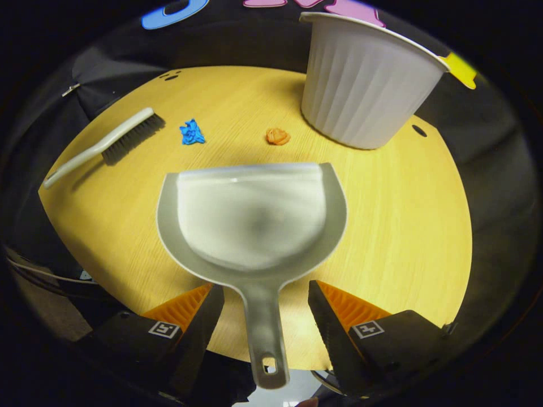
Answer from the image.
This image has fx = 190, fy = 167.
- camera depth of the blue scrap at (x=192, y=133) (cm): 23
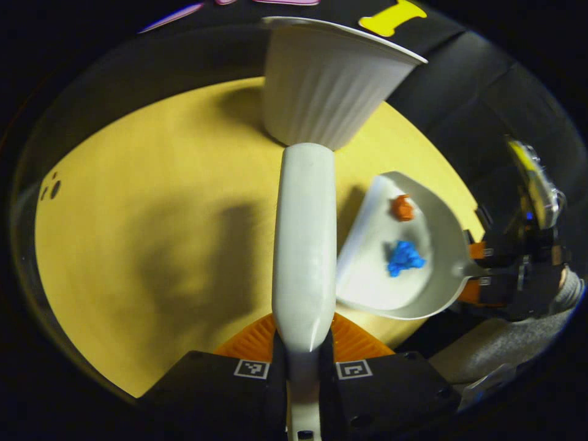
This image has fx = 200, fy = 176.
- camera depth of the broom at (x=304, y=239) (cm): 10
